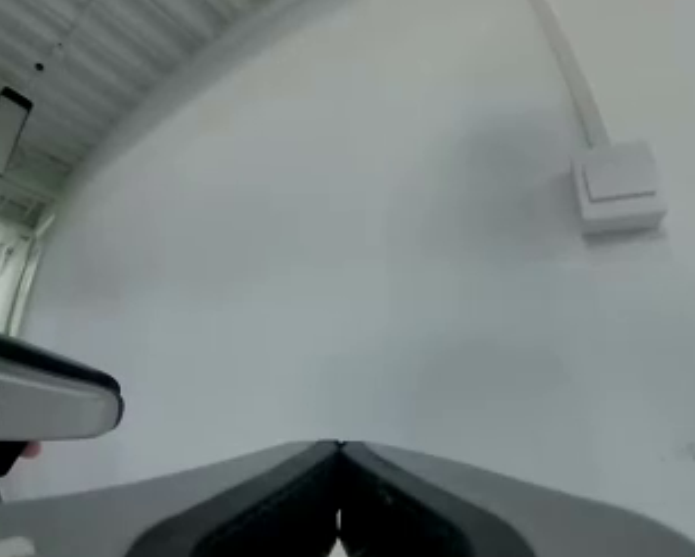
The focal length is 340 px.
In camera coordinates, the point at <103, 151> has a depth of 1.77 m.
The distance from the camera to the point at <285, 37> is 0.86 m.
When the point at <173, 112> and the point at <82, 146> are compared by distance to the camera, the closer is the point at <173, 112>.
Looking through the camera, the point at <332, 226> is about 0.52 m away.
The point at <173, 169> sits 0.95 m from the camera.
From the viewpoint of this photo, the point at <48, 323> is 1.35 m away.
